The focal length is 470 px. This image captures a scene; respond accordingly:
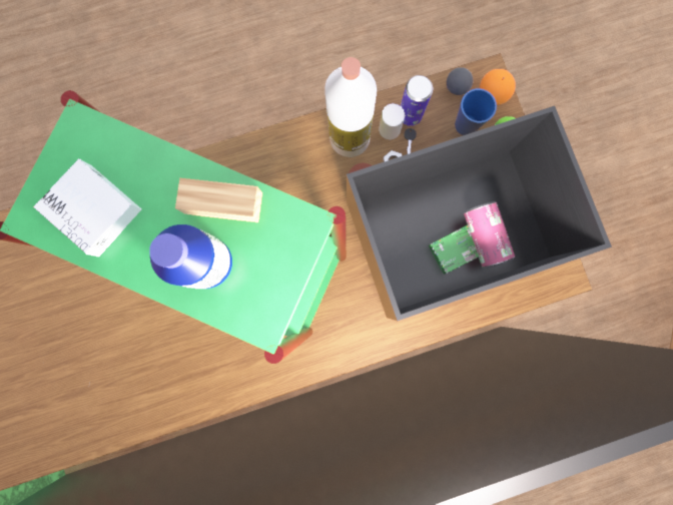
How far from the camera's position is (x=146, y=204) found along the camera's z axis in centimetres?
56.0

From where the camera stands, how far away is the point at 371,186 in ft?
3.008

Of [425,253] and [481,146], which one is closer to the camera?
[481,146]

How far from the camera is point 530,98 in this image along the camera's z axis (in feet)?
5.995

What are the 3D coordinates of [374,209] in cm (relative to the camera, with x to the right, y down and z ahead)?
(8.2, -9.2, 101.6)

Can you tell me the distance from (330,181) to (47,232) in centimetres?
58.5

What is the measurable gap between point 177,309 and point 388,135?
2.081ft

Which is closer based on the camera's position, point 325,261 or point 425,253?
point 325,261

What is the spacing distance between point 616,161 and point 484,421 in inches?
57.35

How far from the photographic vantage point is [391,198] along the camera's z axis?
1.018m

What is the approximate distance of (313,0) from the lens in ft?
6.208

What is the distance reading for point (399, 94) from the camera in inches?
41.22

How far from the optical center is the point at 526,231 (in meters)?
1.004

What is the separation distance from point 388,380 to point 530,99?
1216mm

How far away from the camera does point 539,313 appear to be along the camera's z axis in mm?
1735

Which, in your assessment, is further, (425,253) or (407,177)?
(425,253)

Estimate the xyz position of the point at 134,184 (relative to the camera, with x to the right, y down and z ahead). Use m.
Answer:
(-0.236, -0.079, 0.563)
